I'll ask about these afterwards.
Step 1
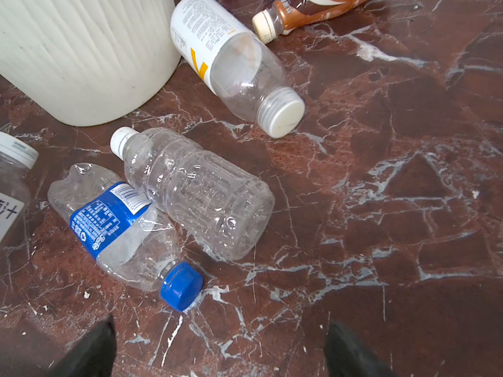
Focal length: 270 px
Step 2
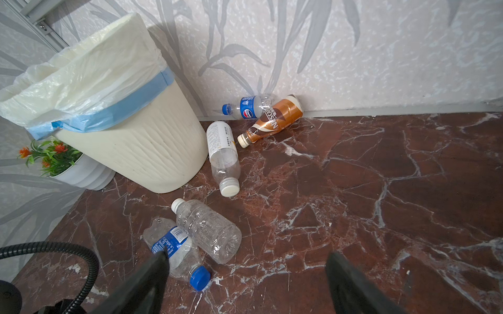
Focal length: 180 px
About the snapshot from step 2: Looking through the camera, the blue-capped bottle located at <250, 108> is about four hundred seventy-one millimetres away.
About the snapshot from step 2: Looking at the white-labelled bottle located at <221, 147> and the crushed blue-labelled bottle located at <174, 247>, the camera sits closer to the crushed blue-labelled bottle.
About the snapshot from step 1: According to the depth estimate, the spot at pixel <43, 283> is two hundred thirty-eight millimetres from the camera.
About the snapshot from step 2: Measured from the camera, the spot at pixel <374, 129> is three hundred sixty-two millimetres away.
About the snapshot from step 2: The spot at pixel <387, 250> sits two hundred fifty-one millimetres from the camera.
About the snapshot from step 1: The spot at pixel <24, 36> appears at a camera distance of two hundred four millimetres.
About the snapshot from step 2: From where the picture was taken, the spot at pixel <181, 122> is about three hundred ninety-four millimetres away.
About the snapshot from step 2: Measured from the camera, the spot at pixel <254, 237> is three hundred twenty-five millimetres away.
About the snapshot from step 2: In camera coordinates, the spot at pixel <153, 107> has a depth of three hundred twenty-eight millimetres.
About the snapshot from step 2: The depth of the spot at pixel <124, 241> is four hundred twenty-seven millimetres.
